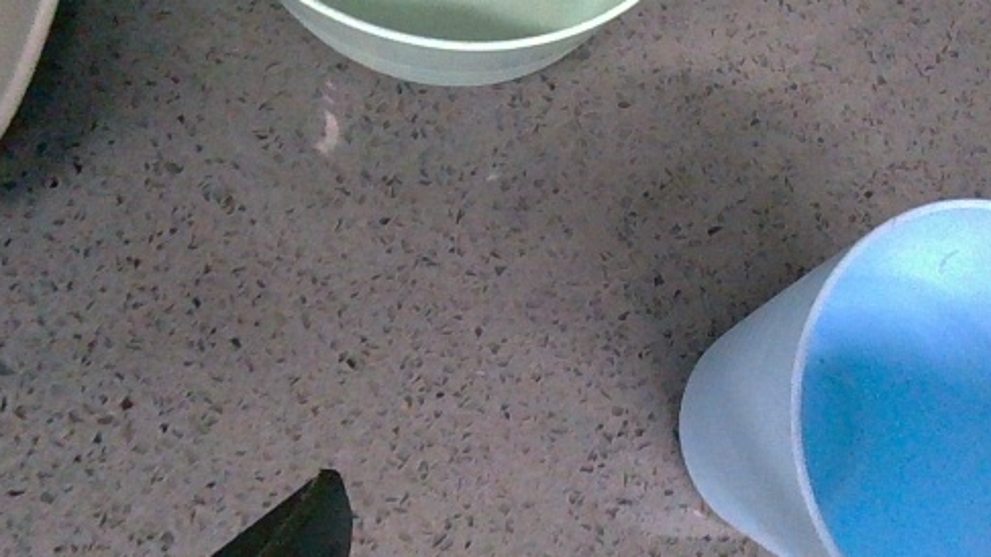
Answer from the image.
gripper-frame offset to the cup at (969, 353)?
7.3 cm right / 2.3 cm down / 7.4 cm forward.
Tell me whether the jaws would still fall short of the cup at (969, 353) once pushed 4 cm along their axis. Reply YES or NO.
YES.
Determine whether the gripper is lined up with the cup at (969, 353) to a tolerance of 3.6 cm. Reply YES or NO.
NO.
